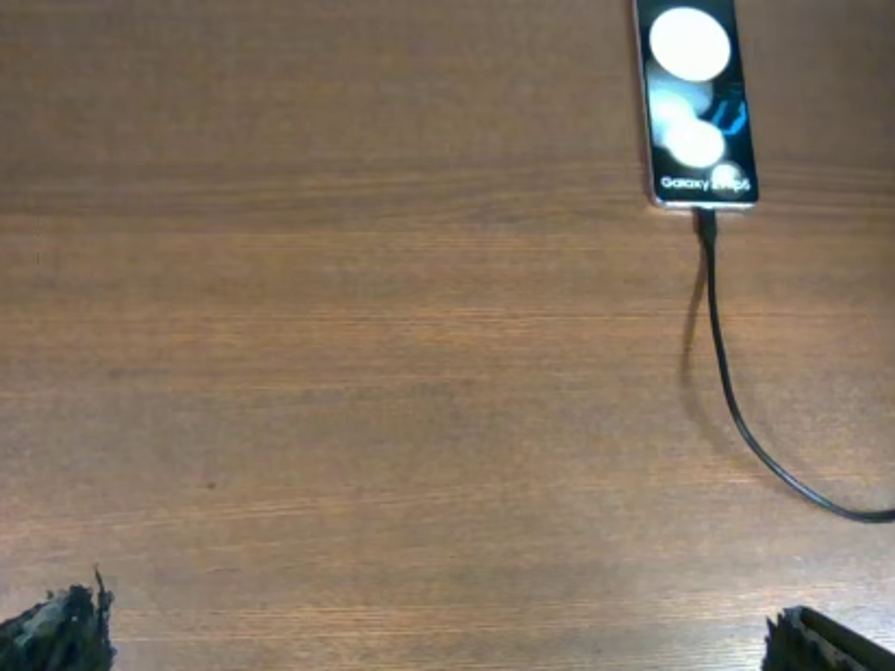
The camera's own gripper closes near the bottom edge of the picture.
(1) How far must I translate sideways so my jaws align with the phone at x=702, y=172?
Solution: Right 16.1 cm
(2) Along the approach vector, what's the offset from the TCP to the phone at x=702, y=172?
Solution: Approximately 39.8 cm
